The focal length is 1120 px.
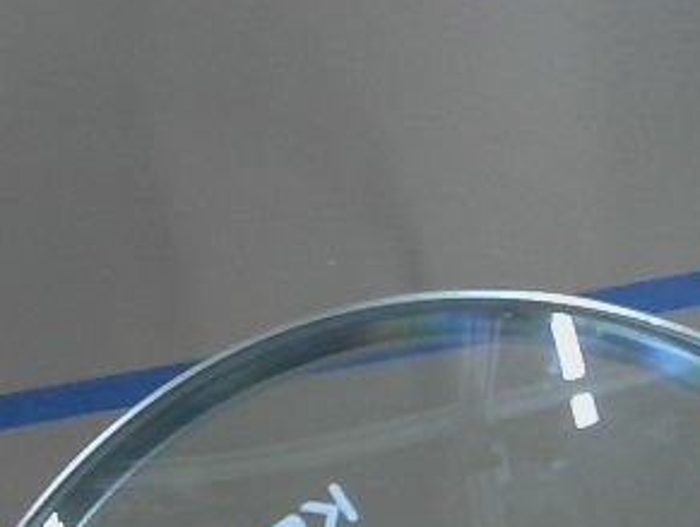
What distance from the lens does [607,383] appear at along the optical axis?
0.702ft

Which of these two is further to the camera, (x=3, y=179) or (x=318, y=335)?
(x=3, y=179)

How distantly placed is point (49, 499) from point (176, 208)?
14.3 cm

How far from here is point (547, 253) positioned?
0.327 meters

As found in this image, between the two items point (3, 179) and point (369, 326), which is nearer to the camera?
point (369, 326)

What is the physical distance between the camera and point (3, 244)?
33.2cm

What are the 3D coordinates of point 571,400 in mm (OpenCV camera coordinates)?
(48, 30, 241)

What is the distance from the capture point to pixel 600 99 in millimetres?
328

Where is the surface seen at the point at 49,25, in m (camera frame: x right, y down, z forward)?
(-0.086, -0.068, 0.333)

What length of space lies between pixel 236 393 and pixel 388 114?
14.4 centimetres

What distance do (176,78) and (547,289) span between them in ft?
0.408

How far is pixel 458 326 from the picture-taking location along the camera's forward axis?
0.684 feet

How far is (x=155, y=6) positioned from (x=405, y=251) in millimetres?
101

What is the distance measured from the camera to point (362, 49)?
0.330 metres

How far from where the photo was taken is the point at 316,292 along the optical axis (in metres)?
0.329

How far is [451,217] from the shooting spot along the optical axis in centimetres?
32.9

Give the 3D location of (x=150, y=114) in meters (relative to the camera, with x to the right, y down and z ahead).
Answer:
(-0.058, -0.043, 0.332)

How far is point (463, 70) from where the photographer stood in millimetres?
329

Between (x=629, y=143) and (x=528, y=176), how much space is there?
3.1cm

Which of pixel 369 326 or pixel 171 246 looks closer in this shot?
pixel 369 326

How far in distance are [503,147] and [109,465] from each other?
16.8 centimetres
